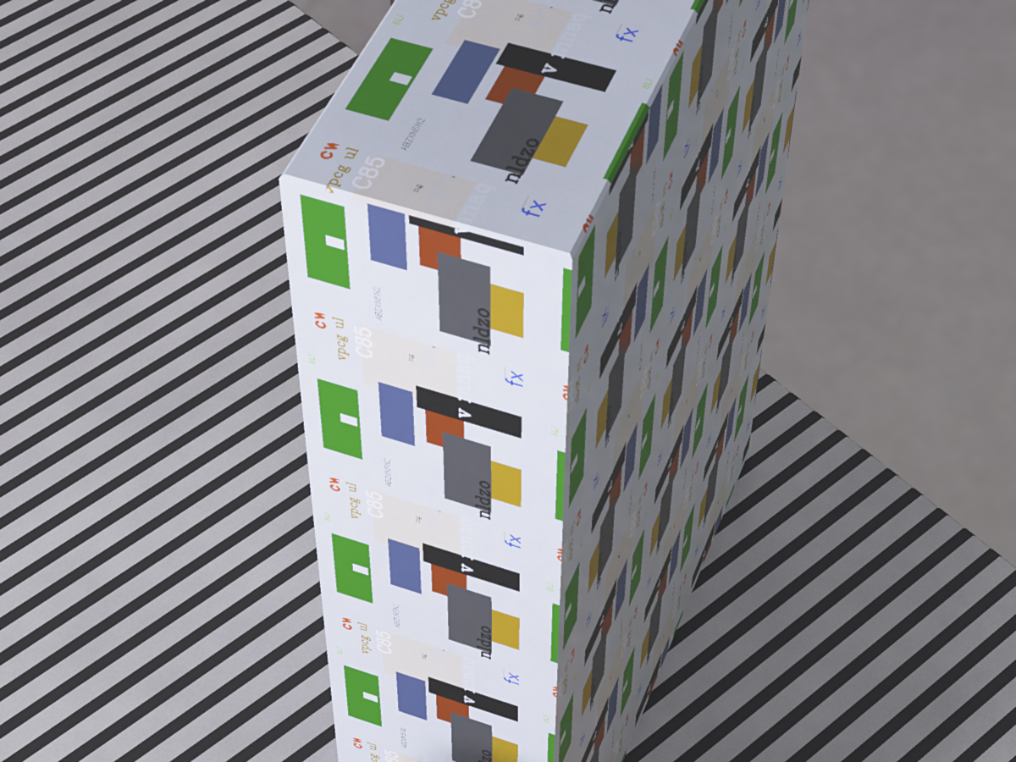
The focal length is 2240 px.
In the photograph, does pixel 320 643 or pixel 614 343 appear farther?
pixel 320 643

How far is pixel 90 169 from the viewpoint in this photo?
83.1cm

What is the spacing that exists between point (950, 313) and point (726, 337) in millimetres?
1109

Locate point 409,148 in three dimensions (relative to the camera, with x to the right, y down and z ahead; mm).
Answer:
(-19, -45, 435)

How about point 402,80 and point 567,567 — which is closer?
point 402,80

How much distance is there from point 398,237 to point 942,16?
1.575 meters

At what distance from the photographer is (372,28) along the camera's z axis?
191.4 cm

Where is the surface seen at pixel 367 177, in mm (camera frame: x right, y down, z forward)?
(-27, -39, 429)

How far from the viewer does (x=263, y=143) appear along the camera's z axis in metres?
0.840

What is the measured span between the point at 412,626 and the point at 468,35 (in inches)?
5.84

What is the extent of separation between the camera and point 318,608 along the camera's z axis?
0.701 metres

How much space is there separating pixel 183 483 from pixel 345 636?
20.4cm

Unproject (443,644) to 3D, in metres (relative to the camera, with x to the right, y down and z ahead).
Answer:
(-0.015, 0.063, 0.530)

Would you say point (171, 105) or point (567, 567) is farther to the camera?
point (171, 105)

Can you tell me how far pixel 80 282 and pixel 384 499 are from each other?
12.93 inches

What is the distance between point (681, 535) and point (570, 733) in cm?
10.5

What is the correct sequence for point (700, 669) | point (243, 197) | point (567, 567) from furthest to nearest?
1. point (243, 197)
2. point (700, 669)
3. point (567, 567)

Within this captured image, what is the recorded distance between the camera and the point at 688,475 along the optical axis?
0.630 m

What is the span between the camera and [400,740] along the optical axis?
0.571m

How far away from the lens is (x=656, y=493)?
0.585 metres

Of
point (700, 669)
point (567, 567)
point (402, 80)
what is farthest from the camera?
point (700, 669)

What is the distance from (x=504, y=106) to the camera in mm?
443

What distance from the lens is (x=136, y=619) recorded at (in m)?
0.698
